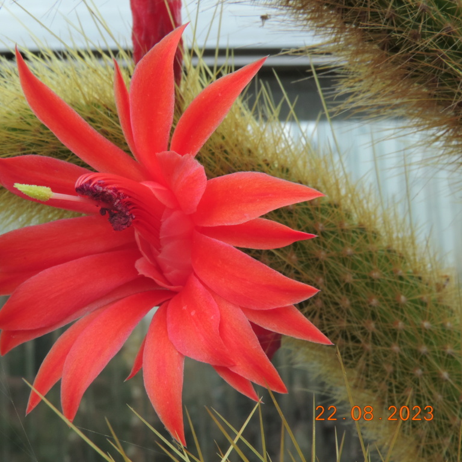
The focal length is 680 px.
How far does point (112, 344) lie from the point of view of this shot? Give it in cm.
10.6
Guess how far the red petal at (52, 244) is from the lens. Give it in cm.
11.1
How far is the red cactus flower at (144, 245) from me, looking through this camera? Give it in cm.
11.5
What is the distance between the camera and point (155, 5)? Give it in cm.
12.1
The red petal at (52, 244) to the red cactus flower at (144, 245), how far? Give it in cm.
1.5
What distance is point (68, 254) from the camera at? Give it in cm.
11.3
